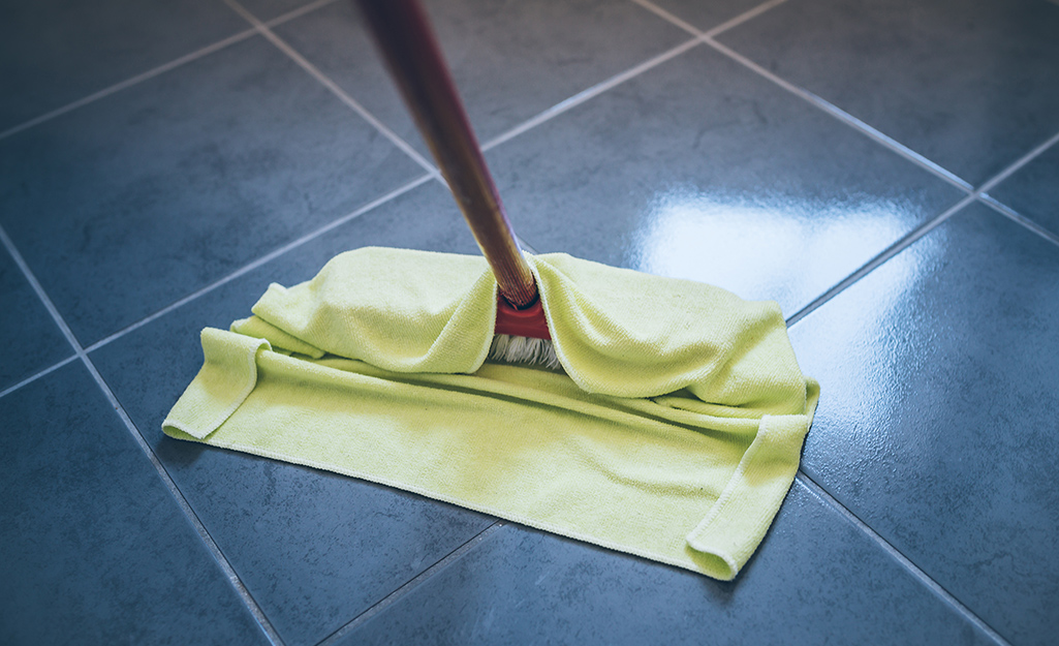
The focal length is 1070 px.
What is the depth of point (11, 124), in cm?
100.9
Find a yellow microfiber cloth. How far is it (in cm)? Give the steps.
Pixel: (523, 433)
Edges: (206, 354), (804, 433)
Span in the image = √((804 - 206)² + (433 - 354)²) = 603 px
Physical span ≈ 40.0 cm
Distance from the camera = focal length · physical span / span in the image = 1070 · 40.0 / 603 = 71.0 cm
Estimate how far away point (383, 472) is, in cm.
70.4
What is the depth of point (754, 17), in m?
1.043
